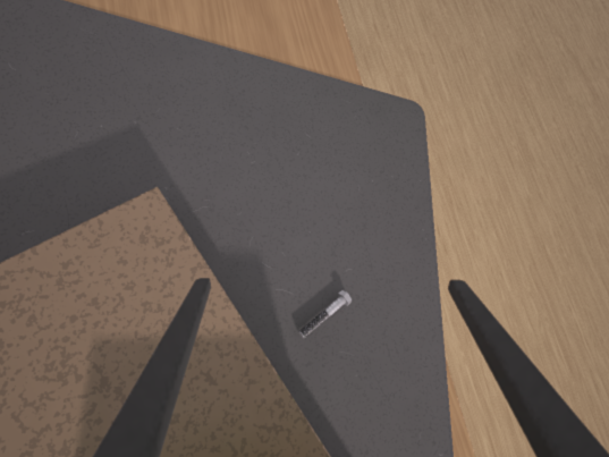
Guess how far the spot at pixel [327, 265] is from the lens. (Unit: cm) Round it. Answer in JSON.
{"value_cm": 22}
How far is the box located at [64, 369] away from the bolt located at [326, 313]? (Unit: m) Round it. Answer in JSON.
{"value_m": 0.13}
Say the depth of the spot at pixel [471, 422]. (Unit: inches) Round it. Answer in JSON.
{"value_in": 39}
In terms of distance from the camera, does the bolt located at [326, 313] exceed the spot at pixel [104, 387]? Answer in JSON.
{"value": true}
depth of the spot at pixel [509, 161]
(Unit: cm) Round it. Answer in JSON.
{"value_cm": 133}
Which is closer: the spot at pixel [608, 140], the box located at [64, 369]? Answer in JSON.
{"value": "box located at [64, 369]"}
